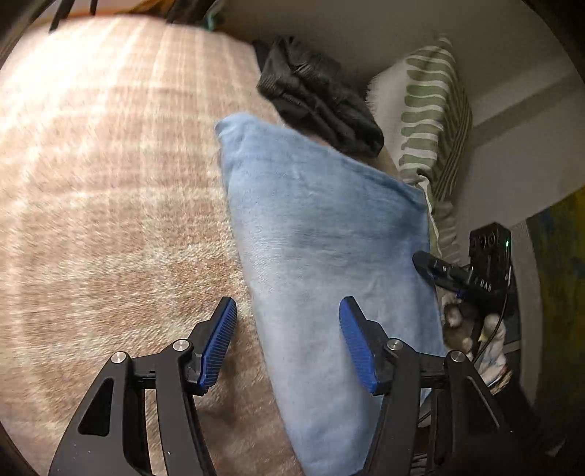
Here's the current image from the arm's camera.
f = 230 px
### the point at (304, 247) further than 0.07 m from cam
Yes.

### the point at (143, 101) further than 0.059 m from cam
Yes.

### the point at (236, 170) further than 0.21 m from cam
No.

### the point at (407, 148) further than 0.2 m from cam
Yes.

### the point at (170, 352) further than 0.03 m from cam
Yes.

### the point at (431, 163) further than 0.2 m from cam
Yes.

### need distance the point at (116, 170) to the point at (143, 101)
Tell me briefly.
Estimated: 0.075 m.

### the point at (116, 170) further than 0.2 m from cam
No.

